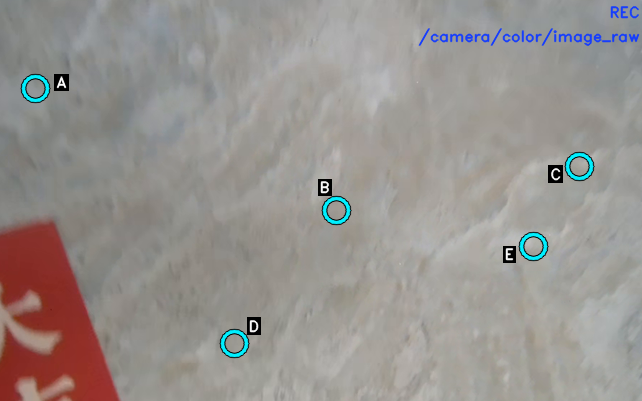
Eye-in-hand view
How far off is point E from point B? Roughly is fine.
0.10 meters
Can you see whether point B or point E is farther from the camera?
Point E
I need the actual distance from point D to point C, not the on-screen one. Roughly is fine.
0.19 meters
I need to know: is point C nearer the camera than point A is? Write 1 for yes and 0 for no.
0
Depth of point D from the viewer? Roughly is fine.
0.15 meters
